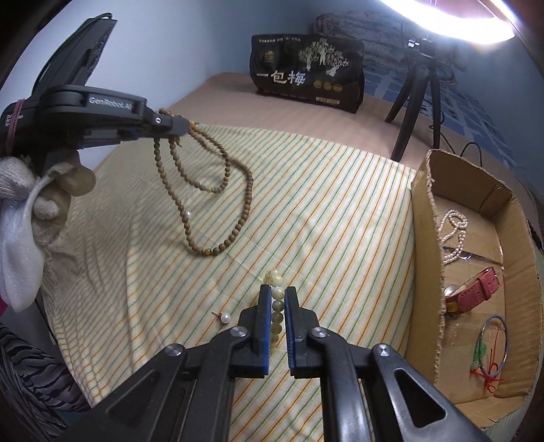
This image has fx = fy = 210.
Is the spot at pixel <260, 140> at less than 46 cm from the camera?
yes
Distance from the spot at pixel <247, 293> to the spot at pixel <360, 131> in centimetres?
I'd say 30.5 cm.
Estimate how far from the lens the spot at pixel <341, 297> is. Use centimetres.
I'd say 16.5 cm.
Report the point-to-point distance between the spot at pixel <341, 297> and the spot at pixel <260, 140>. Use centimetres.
Just about 24.0 cm.
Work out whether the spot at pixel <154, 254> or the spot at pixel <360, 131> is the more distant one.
the spot at pixel <360, 131>
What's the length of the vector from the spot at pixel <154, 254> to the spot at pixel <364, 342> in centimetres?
Best guess: 22.6 cm.
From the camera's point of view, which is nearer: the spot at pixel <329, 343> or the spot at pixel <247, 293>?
The nearer one is the spot at pixel <329, 343>.
